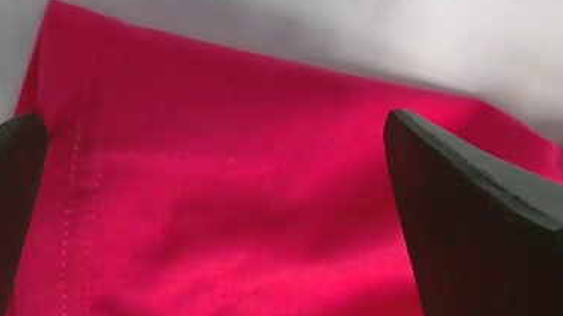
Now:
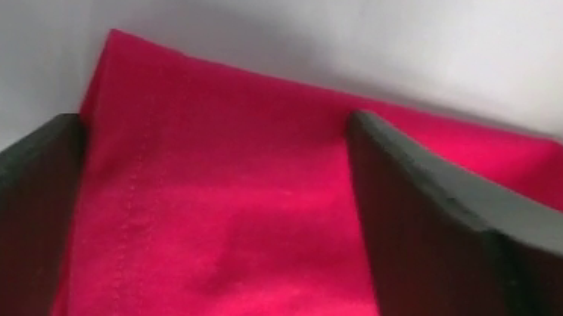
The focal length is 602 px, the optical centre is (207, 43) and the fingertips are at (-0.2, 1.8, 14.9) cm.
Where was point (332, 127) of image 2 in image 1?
[278, 90]
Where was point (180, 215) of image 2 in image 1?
[126, 182]
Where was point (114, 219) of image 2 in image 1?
[58, 184]
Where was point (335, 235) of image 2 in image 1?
[278, 197]
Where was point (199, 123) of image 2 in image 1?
[146, 88]
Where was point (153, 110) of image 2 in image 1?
[99, 78]
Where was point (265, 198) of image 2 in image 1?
[215, 163]
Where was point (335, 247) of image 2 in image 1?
[278, 209]
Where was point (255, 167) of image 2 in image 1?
[204, 131]
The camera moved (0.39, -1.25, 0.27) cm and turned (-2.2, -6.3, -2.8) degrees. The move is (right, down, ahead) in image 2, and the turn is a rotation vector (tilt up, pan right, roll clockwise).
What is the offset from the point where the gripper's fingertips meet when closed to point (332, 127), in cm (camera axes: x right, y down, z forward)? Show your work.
Same point in image 1: (278, 90)
Lens distortion: small
With the camera's turn undone = (278, 90) rotated by (2.2, 6.3, 2.8) degrees = (344, 73)
Disparity in y = 73 - 127 = -54 px
Pixels from centre = 73 - 43 = 30 px
Depth = (focal length · move down - pixels from centre · move ahead) / disparity = (602 · (-1.25) - 30 · 0.27) / (-54) = (-752.5 - 8.1) / (-54) = -760.6 / (-54) = 14.1 cm
Right of the camera = (x - centre x) · depth / focal length = (332 - 207) · 14.1 / 602 = 2.9 cm
Down from the camera = (y - centre y) · depth / focal length = (127 - 43) · 14.1 / 602 = 2.0 cm
From the fingertips = (right, down, depth) - fingertips = (2.9, 2.0, 14.1) - (-0.2, 1.8, 14.9) = (3.1, 0.2, -0.8) cm
Would closing now pinch that exact spot? maybe
